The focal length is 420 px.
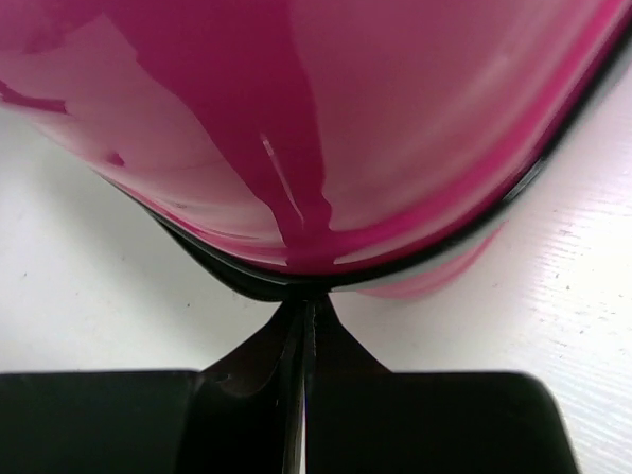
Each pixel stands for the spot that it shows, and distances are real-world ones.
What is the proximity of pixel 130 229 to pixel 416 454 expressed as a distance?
0.341m

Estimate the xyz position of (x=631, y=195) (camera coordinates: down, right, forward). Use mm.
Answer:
(-20, 155, 201)

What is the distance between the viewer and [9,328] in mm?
359

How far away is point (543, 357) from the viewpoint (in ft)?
0.645

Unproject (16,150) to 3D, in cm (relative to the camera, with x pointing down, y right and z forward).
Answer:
(-9.0, -31.0, 43.6)

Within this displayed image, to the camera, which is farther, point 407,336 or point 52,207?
point 52,207

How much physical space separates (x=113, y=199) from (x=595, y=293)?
345 millimetres

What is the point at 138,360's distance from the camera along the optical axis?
29.4 cm

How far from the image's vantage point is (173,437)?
31mm

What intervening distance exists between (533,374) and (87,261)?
0.329m

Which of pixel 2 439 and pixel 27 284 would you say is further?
pixel 27 284

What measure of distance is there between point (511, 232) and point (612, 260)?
0.047 m

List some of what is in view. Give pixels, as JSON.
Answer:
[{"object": "pink shell", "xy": [300, 111]}]

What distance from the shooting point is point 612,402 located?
18.1 centimetres

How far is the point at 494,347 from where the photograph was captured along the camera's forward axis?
20.6 cm

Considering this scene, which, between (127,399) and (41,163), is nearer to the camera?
(127,399)

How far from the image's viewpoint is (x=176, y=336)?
286 millimetres

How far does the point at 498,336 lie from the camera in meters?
0.207
